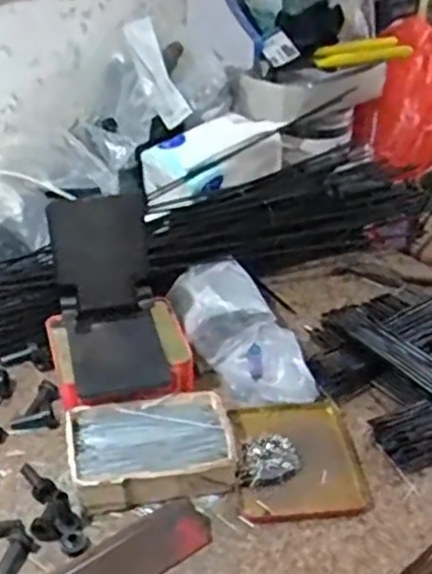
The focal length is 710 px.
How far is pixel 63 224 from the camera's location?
1.940 ft

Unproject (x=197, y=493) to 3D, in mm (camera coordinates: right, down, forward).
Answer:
(-15, 166, 549)

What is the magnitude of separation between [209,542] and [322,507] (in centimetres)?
9.4

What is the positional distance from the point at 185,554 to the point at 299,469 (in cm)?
12.4

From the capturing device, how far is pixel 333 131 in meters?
0.975

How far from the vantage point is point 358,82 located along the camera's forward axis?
935 millimetres

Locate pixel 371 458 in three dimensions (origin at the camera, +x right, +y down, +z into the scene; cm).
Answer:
(13.2, 14.7, 58.8)

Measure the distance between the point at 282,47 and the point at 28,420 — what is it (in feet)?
1.939

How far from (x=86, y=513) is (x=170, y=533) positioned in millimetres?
77

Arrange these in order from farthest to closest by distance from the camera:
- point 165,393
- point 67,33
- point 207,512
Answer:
point 67,33, point 165,393, point 207,512

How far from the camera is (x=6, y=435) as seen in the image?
60.1 centimetres

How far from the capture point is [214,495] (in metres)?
0.549

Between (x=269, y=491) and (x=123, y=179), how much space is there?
44.5 centimetres

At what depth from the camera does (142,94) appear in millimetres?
873

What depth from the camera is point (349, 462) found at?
22.84 inches

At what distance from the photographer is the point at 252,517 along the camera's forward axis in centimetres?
53.1

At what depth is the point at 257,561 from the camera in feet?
1.637

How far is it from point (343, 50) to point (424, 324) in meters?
0.415

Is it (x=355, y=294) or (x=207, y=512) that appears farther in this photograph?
(x=355, y=294)

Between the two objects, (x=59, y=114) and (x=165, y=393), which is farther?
(x=59, y=114)

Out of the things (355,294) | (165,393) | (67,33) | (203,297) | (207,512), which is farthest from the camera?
(67,33)

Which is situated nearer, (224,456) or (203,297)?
(224,456)

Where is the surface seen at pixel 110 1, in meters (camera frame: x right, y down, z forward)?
(-0.129, -0.341, 0.916)
